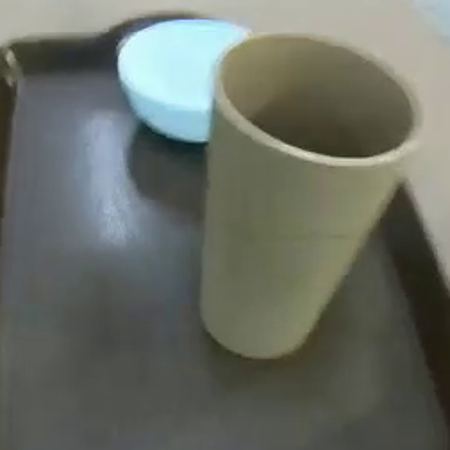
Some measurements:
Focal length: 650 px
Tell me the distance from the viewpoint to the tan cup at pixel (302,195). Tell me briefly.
Estimated at 236 mm.
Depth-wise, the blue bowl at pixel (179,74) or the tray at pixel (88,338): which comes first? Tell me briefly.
Closer: the tray
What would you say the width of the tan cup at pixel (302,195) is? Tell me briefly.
Close to 75 mm.
